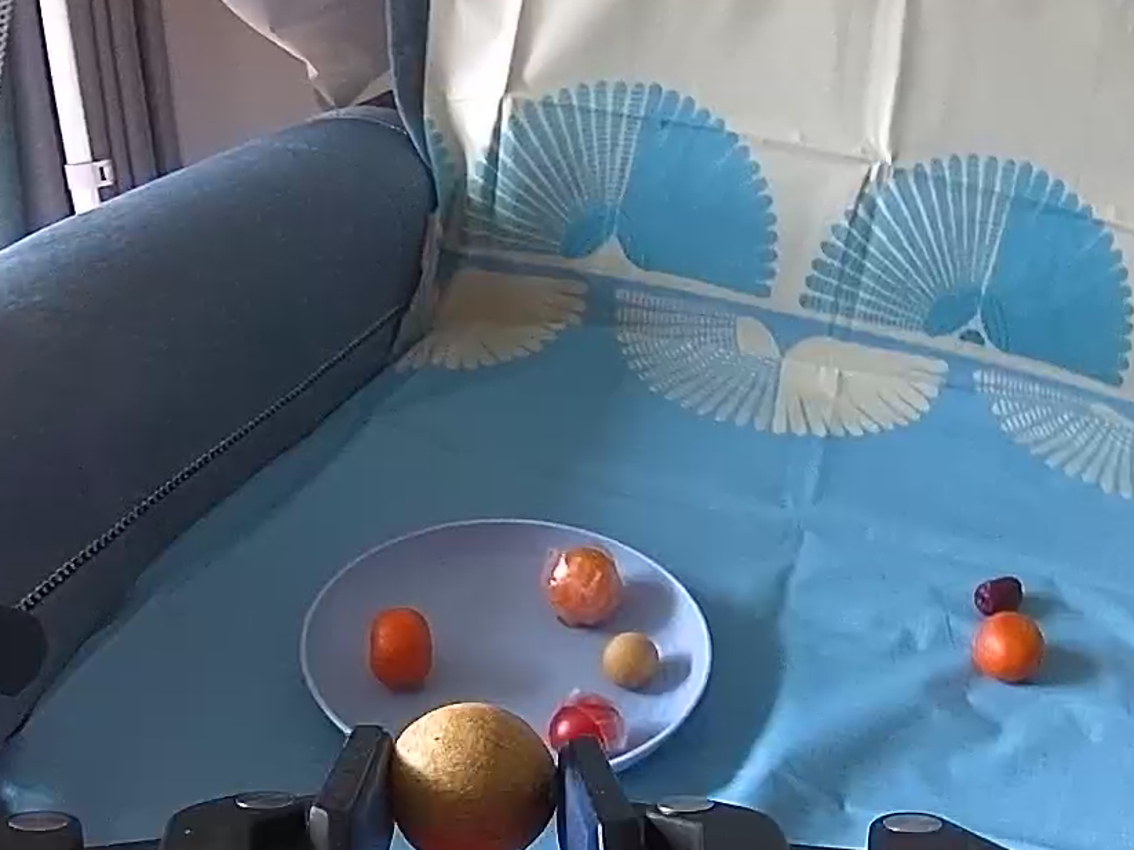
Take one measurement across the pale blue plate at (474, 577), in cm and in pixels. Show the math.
Actual span: about 19.2 cm
Opposite edges: (310, 608), (710, 662)
Span in pixels = sqrt((710 - 310)^2 + (662 - 608)^2) = 404 px
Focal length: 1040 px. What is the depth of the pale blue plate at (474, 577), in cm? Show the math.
Distance from the camera = focal length * actual span / span in pixels = 1040 * 19.2 / 404 = 49.4 cm
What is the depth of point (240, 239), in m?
0.642
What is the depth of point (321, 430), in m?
0.690
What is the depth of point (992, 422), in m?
0.670
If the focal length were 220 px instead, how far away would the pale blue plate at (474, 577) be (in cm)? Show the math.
Distance from the camera = focal length * actual span / span in pixels = 220 * 19.2 / 404 = 10.5 cm
